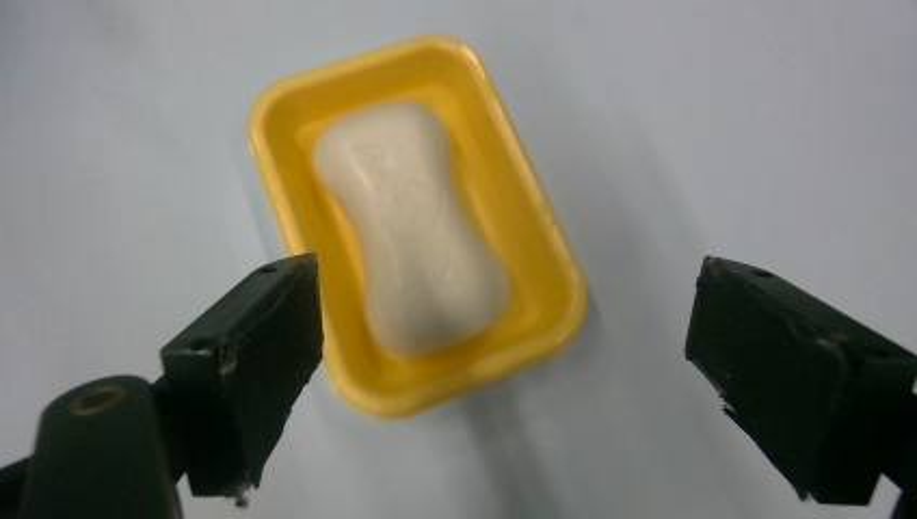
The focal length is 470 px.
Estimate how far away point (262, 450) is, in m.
0.070
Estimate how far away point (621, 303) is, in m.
0.201
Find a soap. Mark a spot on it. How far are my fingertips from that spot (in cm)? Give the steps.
Where the fingertips would meet: at (494, 286), depth ~ 11.2 cm
Soap: at (418, 236), depth ~ 15.7 cm
Ahead = object depth - fingertip depth = 15.7 - 11.2 = 4.5 cm
Right of the fingertips ~ -2.2 cm
Down from the fingertips ~ -1.4 cm
Distance = sqrt(ahead**2 + right**2 + down**2) = sqrt(4.5**2 + (-2.2)**2 + (-1.4)**2) = 5.2 cm
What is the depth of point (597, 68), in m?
0.225
